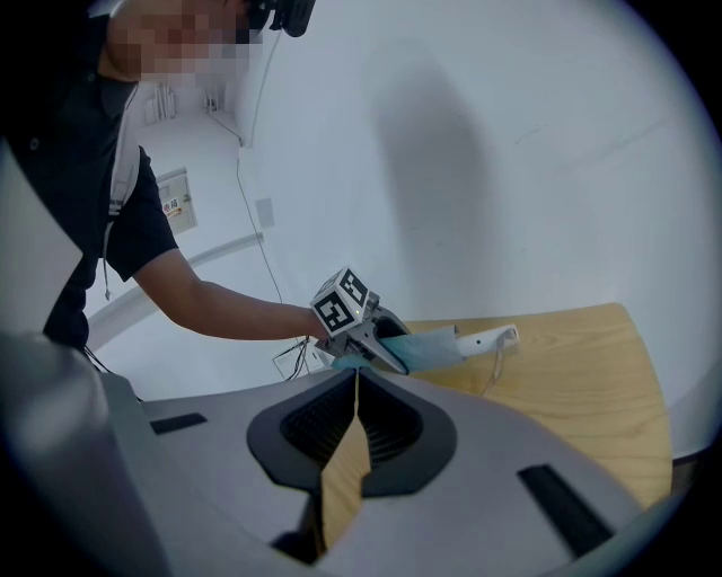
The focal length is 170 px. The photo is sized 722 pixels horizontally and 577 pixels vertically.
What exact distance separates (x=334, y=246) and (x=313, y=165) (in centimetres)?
31.8

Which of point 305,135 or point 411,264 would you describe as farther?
point 305,135

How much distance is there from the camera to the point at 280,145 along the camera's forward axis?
63.3 centimetres

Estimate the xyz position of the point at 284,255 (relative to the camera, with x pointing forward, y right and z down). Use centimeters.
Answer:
(108.9, -52.4, -21.1)

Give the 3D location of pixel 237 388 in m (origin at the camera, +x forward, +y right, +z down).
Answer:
(0.834, -0.780, 0.637)

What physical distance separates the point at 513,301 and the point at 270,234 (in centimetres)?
128.3

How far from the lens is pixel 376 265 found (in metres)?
0.52

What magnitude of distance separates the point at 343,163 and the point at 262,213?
0.81m

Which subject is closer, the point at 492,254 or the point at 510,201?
the point at 510,201

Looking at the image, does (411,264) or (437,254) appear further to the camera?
(411,264)

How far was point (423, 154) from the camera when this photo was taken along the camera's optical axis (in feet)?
0.94

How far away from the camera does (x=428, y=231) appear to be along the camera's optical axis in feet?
1.18

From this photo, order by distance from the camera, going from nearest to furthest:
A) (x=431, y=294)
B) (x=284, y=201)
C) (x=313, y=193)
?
1. (x=431, y=294)
2. (x=313, y=193)
3. (x=284, y=201)

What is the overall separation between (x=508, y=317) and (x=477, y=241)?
168 millimetres

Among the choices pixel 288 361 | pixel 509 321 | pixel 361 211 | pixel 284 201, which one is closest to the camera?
pixel 509 321

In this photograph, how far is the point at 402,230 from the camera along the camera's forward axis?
40.7 centimetres

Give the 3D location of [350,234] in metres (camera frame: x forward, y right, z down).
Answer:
(0.552, -0.040, -0.171)

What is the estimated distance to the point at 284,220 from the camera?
889 millimetres

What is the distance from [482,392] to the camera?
0.607ft

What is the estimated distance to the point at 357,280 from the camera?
0.964 feet

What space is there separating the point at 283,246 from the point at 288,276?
0.21 m

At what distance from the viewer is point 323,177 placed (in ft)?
1.73

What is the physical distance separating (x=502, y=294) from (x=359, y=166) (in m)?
0.47
